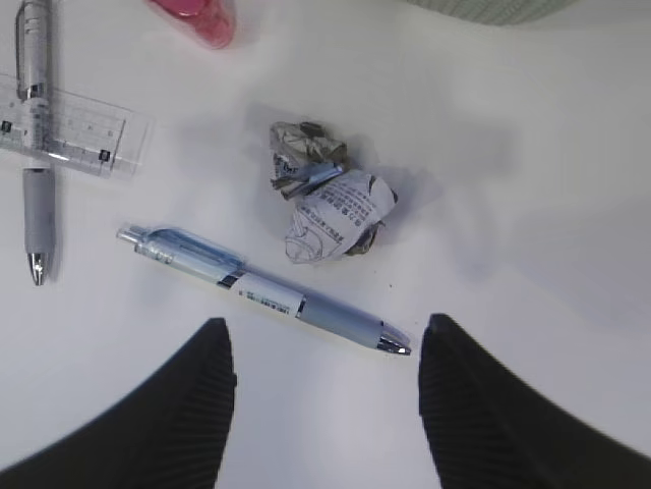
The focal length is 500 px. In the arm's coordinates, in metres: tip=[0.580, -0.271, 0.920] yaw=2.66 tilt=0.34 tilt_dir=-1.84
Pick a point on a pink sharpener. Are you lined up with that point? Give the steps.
Pink sharpener: pixel (209, 19)
Spot straight below the gripper: (336, 261)
Offset right in the image ≈ -0.054 m
Offset up in the image ≈ 0.105 m
Image right, in the arm's axes = (cos(yaw), sin(yaw)) = (cos(2.66), sin(2.66)) = (-0.886, 0.463)
Image up, in the arm's axes = (-sin(yaw), cos(yaw)) = (-0.463, -0.886)
Move = offset right * image right + offset up * image up = -0.054 * (-0.886, 0.463) + 0.105 * (-0.463, -0.886) = (-0.001, -0.118) m
Goal = tip + move = (0.580, -0.271) + (-0.001, -0.118) = (0.579, -0.389) m
Length of the move = sqrt((-0.001)^2 + (-0.118)^2) = 0.118 m
Lined up (within 0.02 m)? 0.118 >= 0.02, so no
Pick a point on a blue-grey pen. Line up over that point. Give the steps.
Blue-grey pen: pixel (177, 249)
Spot straight below the gripper: (336, 261)
Offset right in the image ≈ -0.076 m
Offset up in the image ≈ 0.004 m
Image right, in the arm's axes = (cos(yaw), sin(yaw)) = (cos(2.66), sin(2.66)) = (-0.886, 0.463)
Image up, in the arm's axes = (-sin(yaw), cos(yaw)) = (-0.463, -0.886)
Move = offset right * image right + offset up * image up = -0.076 * (-0.886, 0.463) + 0.004 * (-0.463, -0.886) = (0.065, -0.039) m
Goal = tip + move = (0.580, -0.271) + (0.065, -0.039) = (0.645, -0.310) m
Length of the move = sqrt(0.065^2 + (-0.039)^2) = 0.076 m
Lined up to begin with (within 0.02 m)? 0.076 >= 0.02, so no
